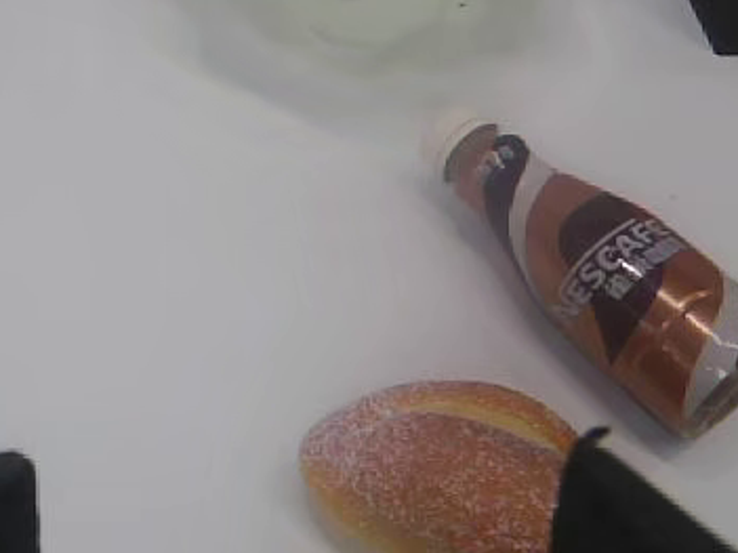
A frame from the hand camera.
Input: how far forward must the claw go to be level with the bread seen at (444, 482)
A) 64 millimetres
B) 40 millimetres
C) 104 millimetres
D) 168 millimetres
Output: D
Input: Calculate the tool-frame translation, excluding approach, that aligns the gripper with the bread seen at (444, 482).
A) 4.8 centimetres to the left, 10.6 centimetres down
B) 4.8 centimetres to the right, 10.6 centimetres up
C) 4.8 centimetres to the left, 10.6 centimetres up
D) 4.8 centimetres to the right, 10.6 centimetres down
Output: D
